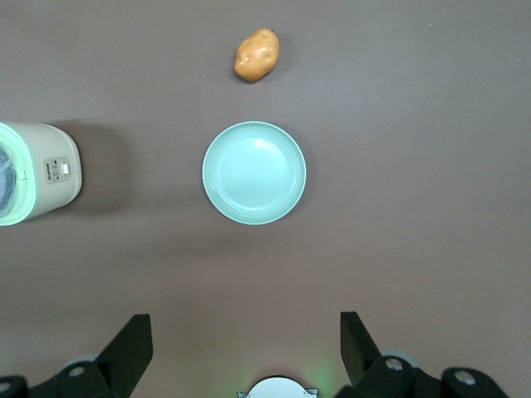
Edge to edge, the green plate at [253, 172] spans 0.200 m.
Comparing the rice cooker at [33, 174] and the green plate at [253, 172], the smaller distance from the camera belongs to the rice cooker.
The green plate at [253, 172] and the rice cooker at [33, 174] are 0.358 m apart.
